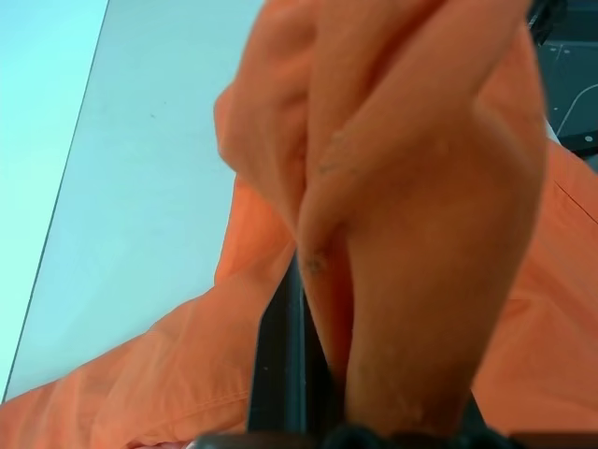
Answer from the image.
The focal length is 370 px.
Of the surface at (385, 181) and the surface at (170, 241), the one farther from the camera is the surface at (170, 241).
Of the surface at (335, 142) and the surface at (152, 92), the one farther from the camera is the surface at (152, 92).
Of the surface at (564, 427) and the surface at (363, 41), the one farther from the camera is the surface at (564, 427).
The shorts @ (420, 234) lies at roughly 6 cm from the camera.
